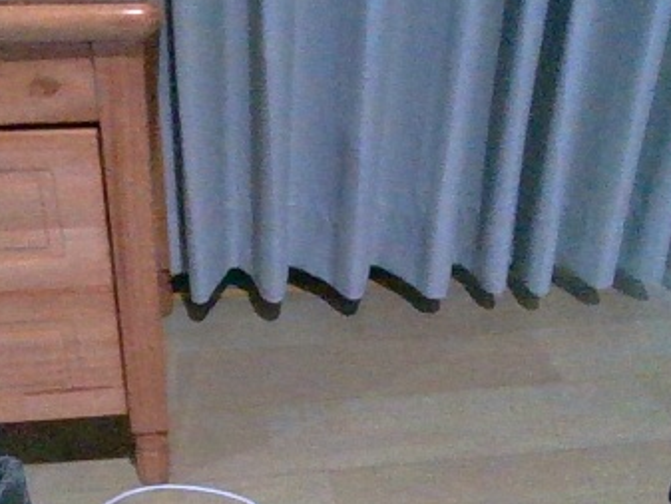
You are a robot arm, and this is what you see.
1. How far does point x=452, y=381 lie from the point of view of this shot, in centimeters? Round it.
111 centimeters.
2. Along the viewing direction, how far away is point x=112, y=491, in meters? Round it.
Roughly 0.88 meters.
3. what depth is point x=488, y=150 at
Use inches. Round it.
42 inches or so.
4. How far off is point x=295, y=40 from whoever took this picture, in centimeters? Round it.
Estimated at 96 centimeters.
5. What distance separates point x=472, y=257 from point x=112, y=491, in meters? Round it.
Close to 0.58 meters.
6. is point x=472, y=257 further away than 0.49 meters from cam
yep
